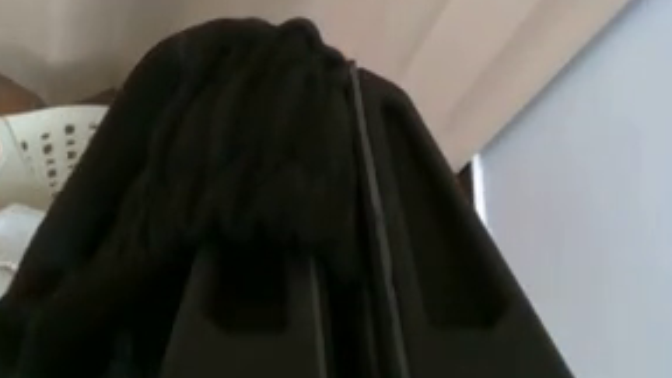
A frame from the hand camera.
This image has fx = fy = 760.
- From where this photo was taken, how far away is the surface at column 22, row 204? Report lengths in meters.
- 1.05 m
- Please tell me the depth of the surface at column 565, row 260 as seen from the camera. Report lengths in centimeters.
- 116 cm
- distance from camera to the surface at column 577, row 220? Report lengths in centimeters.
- 113 cm
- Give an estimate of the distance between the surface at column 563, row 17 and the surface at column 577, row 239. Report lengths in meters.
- 0.32 m
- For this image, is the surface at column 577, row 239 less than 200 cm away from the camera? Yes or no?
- yes
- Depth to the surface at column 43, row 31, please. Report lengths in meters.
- 1.16 m
